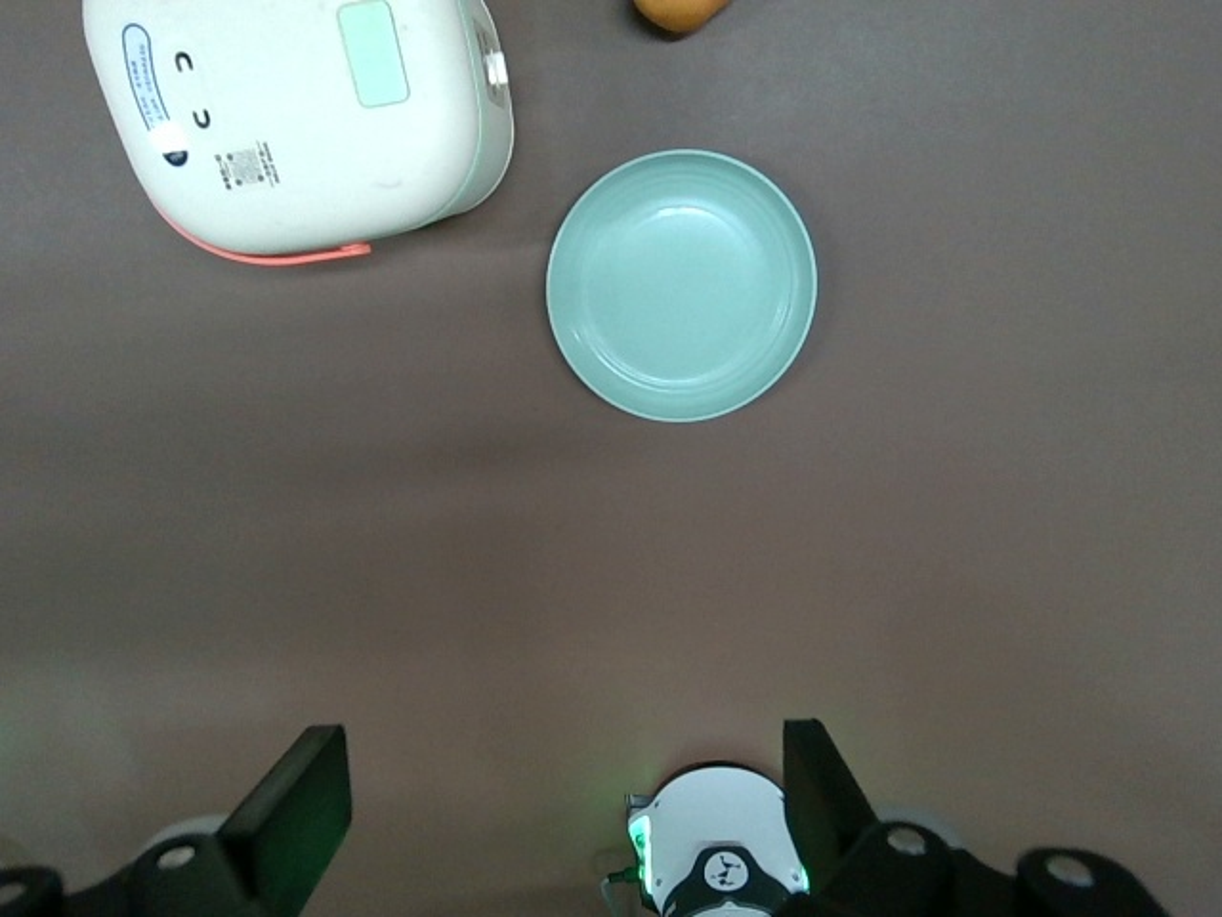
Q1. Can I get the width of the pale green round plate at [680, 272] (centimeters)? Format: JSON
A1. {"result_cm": 19.9}

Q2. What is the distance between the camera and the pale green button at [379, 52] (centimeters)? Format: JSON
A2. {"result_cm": 34.8}

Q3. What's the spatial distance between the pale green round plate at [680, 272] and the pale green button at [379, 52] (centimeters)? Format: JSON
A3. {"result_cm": 26.5}

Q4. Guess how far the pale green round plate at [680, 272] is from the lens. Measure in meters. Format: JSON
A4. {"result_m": 0.552}

